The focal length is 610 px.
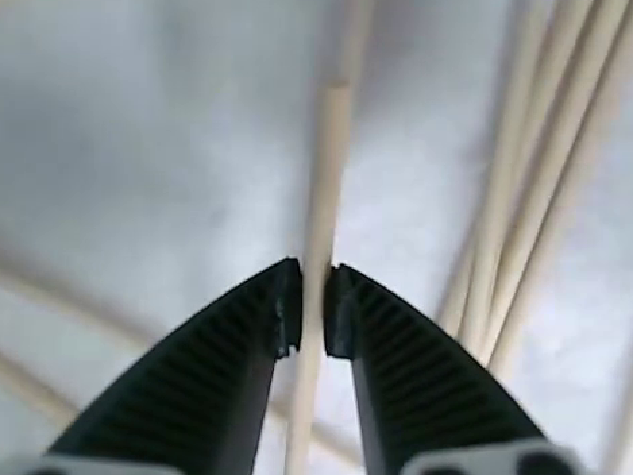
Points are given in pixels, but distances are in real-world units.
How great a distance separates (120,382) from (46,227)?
0.07m

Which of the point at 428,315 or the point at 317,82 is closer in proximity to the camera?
the point at 317,82

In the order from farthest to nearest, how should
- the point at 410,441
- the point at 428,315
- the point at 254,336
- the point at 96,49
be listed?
the point at 428,315 > the point at 96,49 > the point at 254,336 > the point at 410,441

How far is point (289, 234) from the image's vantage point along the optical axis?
0.15 meters

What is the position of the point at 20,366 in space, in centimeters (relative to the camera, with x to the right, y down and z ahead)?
(-7.6, 3.3, 16.5)

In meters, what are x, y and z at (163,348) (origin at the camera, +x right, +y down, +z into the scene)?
(-0.026, 0.019, 0.105)

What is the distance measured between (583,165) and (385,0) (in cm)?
6.2

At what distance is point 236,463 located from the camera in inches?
3.72

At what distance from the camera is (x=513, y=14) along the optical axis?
0.13 metres

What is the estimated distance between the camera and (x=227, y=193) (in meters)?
0.15

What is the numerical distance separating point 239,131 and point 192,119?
0.43 inches

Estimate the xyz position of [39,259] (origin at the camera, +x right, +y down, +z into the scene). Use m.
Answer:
(-0.067, 0.005, 0.153)

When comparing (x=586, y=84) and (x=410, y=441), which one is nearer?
(x=410, y=441)

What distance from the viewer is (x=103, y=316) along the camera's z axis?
6.27 inches

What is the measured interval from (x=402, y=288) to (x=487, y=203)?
0.03 m

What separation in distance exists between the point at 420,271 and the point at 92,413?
0.09m

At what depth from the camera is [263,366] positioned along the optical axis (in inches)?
4.45

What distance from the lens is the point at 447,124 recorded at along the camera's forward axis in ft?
0.46

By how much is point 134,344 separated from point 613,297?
0.13 meters

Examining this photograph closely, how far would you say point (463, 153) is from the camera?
0.469ft

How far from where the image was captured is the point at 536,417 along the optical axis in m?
0.17

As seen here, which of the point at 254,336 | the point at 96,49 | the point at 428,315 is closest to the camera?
the point at 254,336
